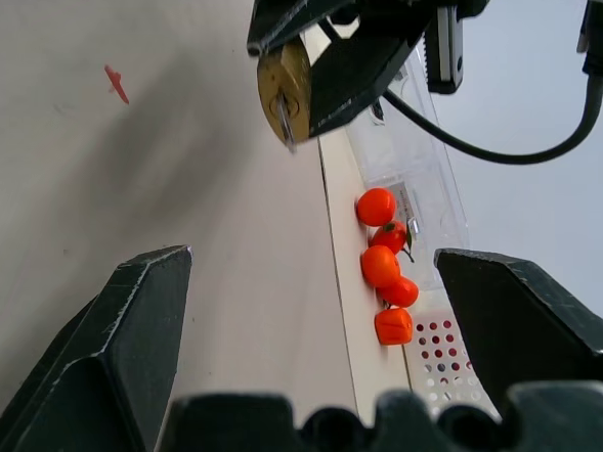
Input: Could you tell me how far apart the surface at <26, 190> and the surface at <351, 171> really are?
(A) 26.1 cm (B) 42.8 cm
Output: (B) 42.8 cm
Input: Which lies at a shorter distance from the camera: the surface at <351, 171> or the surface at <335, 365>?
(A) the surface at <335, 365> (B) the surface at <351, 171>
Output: (A) the surface at <335, 365>
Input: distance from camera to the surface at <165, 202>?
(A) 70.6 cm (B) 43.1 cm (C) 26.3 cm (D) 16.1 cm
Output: (D) 16.1 cm
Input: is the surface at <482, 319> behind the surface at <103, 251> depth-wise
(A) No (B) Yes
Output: (A) No
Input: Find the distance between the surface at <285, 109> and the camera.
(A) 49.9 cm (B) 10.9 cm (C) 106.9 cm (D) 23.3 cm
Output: (B) 10.9 cm
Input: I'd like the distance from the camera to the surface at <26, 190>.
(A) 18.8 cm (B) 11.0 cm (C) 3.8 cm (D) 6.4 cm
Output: (B) 11.0 cm
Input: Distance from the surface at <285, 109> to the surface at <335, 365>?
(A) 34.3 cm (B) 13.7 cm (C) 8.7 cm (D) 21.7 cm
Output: (D) 21.7 cm
